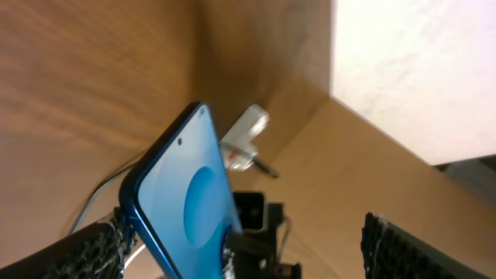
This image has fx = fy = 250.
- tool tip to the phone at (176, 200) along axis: 1.7 centimetres
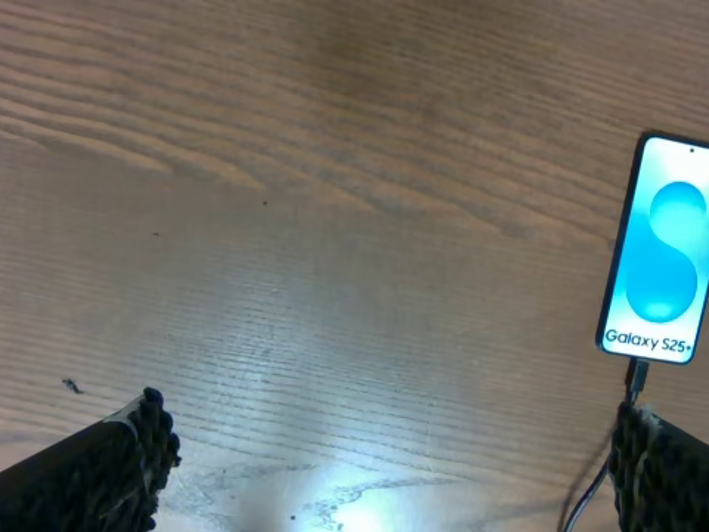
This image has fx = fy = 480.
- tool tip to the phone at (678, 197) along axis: 25.4 centimetres
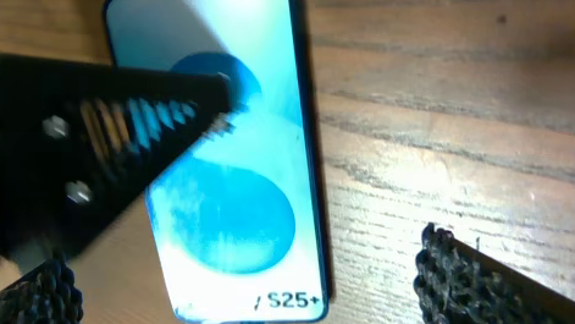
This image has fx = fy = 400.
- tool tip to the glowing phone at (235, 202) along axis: 7.9 centimetres
